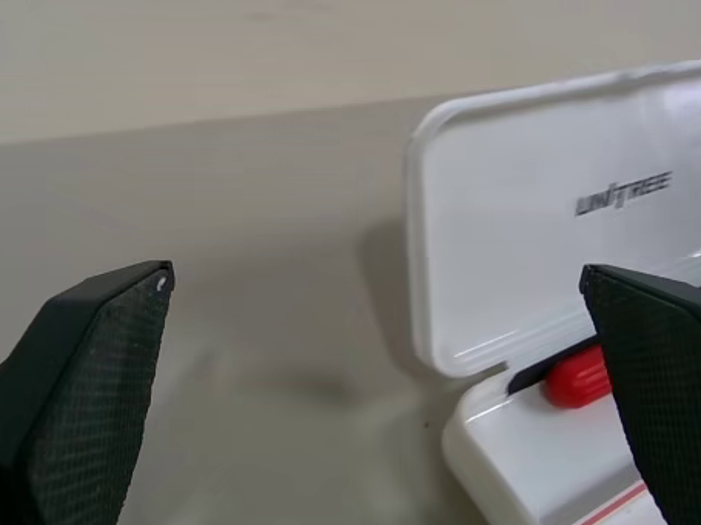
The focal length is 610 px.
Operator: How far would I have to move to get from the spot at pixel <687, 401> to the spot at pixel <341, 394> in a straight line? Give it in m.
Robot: They're about 0.166 m apart.
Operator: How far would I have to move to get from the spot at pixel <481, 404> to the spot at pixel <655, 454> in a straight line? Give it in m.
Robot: They're about 0.149 m apart.
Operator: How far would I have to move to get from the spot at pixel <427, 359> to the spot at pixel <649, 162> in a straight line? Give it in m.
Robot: They're about 0.112 m apart.
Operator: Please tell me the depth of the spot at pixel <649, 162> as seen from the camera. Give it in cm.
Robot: That's 22.7 cm.
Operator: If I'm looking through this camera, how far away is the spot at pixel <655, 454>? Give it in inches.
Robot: Roughly 3.3 in from the viewpoint.
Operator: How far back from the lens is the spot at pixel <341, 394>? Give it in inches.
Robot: 9.2 in, roughly.
